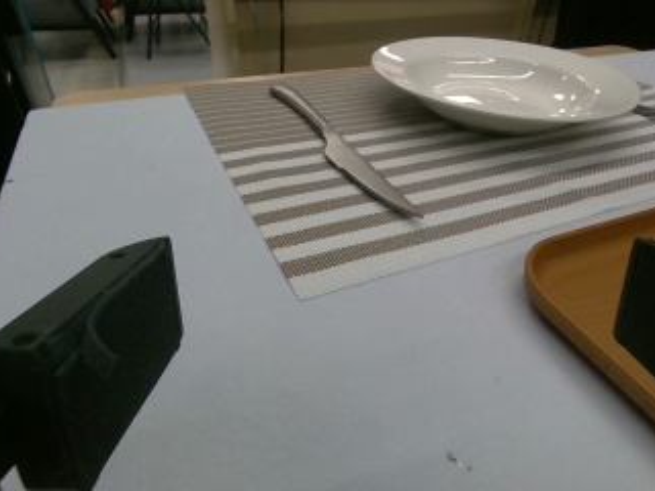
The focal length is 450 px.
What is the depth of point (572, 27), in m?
1.55
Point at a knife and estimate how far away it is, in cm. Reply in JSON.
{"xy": [342, 156], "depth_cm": 29.8}
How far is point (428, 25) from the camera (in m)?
1.71
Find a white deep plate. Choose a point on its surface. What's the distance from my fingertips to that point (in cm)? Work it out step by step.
Where the fingertips would meet: at (389, 253), depth ≈ 11.2 cm
White deep plate: at (510, 86), depth ≈ 41.7 cm
Ahead = object depth - fingertip depth = 41.7 - 11.2 = 30.5 cm
Right of the fingertips ≈ 14.1 cm
Down from the fingertips ≈ -15.2 cm
Distance = √(ahead² + right² + down²) = √(30.5² + 14.1² + (-15.2)²) = 36.9 cm
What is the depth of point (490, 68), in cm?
43.0
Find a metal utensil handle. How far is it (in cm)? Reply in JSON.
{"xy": [281, 93], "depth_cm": 38.8}
